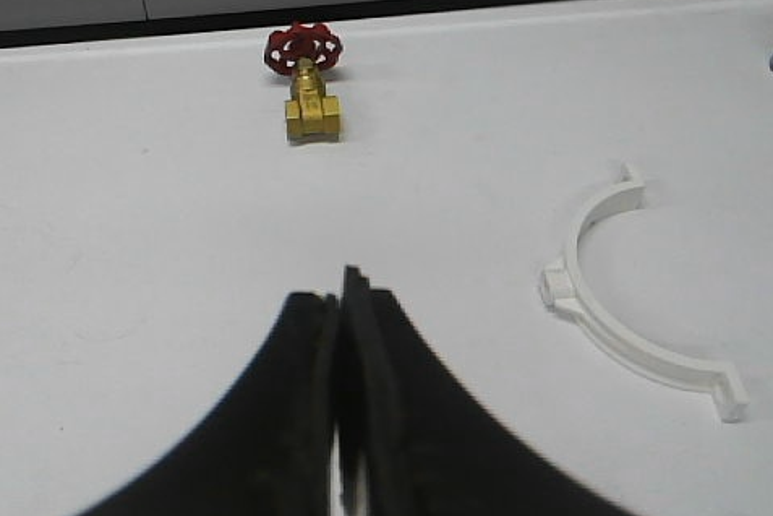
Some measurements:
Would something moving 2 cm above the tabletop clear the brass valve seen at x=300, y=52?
nope
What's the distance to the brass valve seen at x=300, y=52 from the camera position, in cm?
The depth is 52.3 cm.
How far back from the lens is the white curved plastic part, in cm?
I'd estimate 41.0 cm.
